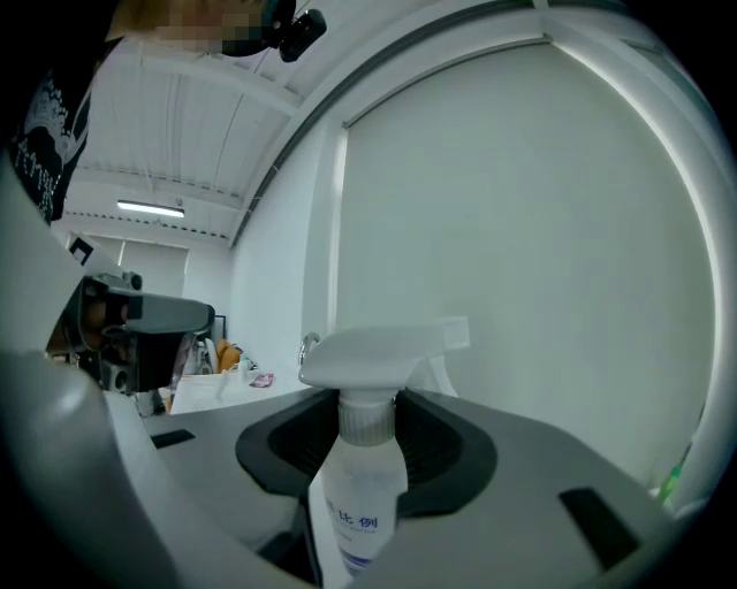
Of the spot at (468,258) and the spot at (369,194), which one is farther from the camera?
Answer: The spot at (369,194).
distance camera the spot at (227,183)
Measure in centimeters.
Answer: 174 cm.
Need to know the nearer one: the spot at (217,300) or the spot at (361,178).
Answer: The spot at (361,178).
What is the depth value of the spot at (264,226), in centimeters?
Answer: 150 cm.
